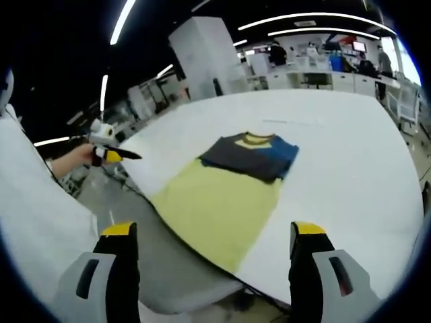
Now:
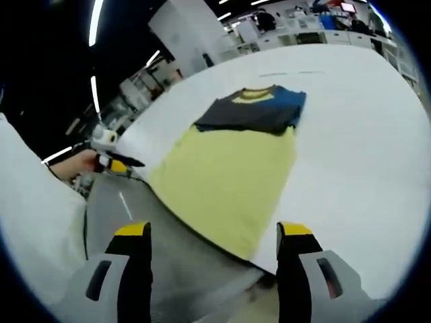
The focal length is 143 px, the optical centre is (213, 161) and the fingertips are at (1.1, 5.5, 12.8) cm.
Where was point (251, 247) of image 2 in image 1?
[235, 265]
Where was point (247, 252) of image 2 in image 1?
[231, 268]
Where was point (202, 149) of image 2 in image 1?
[203, 184]
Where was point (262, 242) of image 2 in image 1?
[243, 263]
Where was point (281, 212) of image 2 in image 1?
[258, 246]
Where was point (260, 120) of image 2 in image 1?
[256, 168]
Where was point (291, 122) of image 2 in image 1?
[280, 174]
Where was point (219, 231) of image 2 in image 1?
[211, 251]
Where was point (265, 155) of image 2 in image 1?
[255, 199]
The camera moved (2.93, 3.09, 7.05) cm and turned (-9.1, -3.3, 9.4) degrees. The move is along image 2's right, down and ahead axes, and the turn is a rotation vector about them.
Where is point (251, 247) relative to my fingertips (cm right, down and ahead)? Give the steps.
In image 1: (235, 265)
Lens distortion: too large to triangulate
Depth ≈ 16.0 cm
Right of the camera ≈ 5.1 cm
Down from the camera ≈ 11.3 cm
From the fingertips = (right, down, depth) - fingertips = (5.1, 11.3, 16.0) - (1.1, 5.5, 12.8) = (4.0, 5.8, 3.2) cm
Between the fingers? no
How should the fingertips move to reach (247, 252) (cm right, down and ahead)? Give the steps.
In image 1: (231, 268)
Lens distortion: too large to triangulate
Depth ≈ 15.8 cm
Right of the camera ≈ 4.5 cm
Down from the camera ≈ 12.0 cm
From the fingertips = (right, down, depth) - fingertips = (4.5, 12.0, 15.8) - (1.1, 5.5, 12.8) = (3.4, 6.5, 3.0) cm
Between the fingers? no
